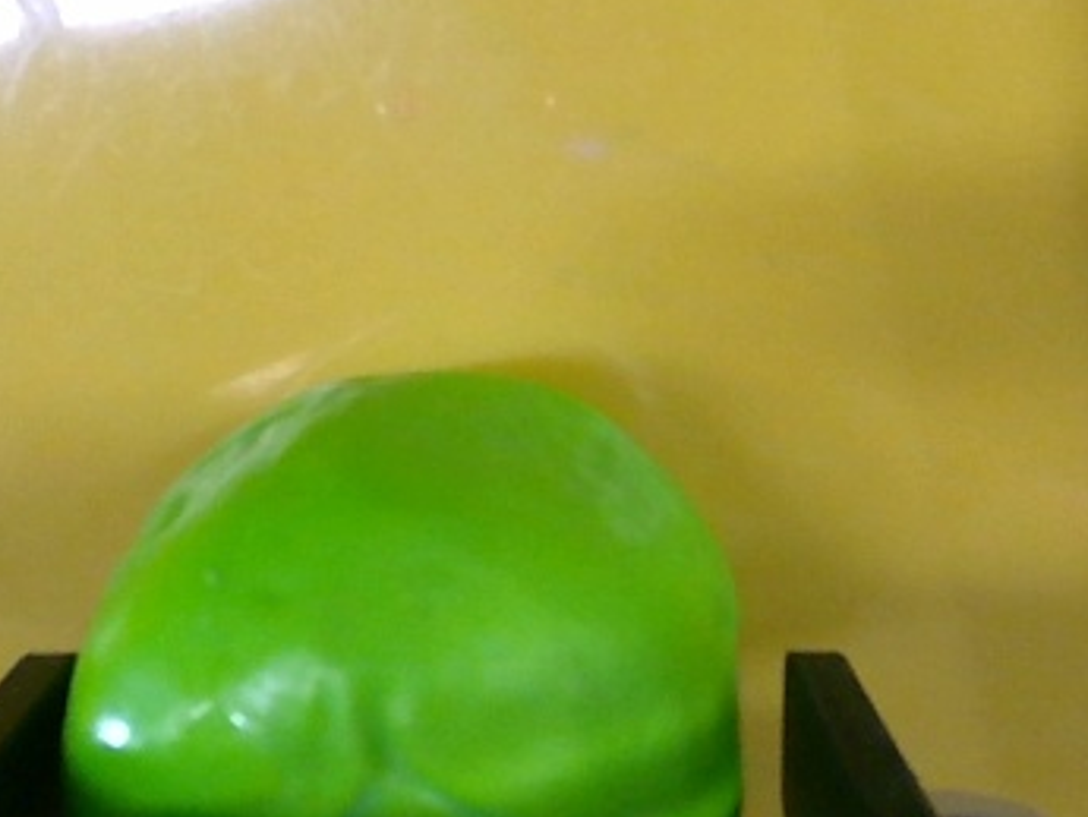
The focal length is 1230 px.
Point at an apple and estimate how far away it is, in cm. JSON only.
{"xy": [411, 701], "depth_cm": 11.7}
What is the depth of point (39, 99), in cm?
17.4
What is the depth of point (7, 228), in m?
0.176
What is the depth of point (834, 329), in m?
0.169
